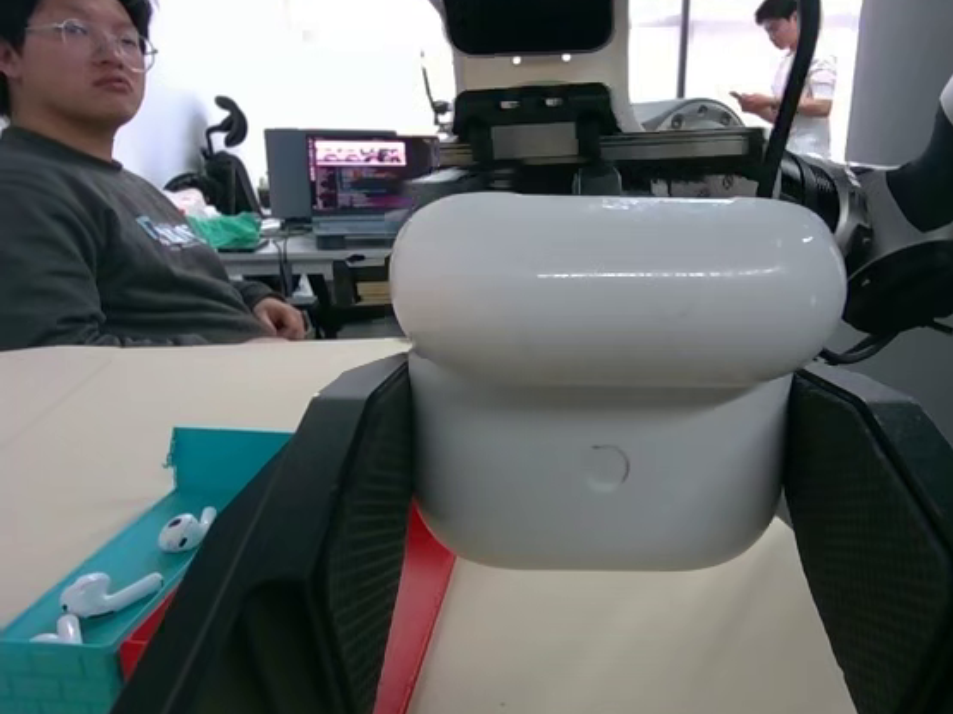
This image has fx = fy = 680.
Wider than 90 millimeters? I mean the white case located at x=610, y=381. nope
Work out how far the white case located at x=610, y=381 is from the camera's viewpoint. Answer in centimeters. 7.8
